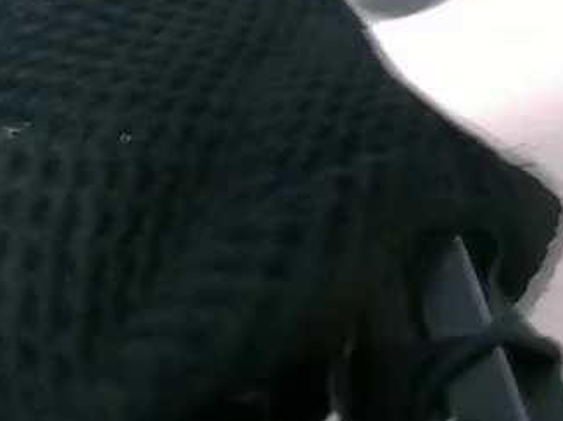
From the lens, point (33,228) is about 62 millimetres away.
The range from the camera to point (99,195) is 65 millimetres.
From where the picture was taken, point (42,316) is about 61 millimetres away.
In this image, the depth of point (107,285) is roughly 62 millimetres.
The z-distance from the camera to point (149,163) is 68 millimetres.
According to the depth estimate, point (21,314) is 61 millimetres from the camera.
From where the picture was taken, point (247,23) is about 80 millimetres away.
